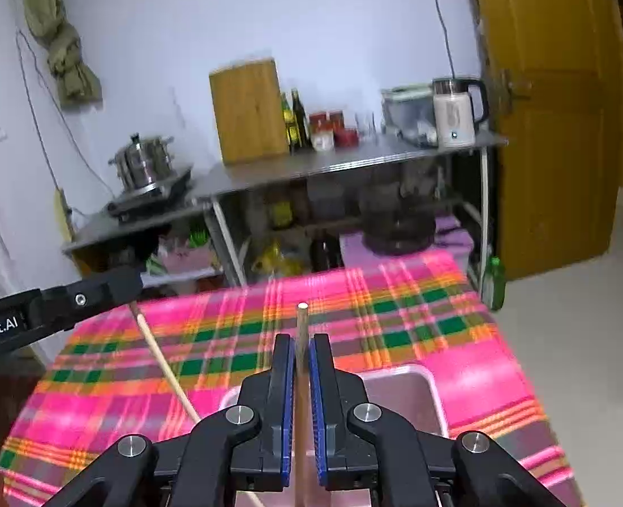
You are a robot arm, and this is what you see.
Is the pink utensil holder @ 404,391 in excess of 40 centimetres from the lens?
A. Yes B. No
B
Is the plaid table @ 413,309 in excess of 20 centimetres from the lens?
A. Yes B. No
A
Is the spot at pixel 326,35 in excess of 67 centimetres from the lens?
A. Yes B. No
A
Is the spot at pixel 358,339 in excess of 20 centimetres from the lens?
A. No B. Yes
B
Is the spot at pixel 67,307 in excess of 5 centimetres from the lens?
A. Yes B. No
A
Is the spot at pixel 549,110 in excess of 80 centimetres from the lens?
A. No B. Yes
B
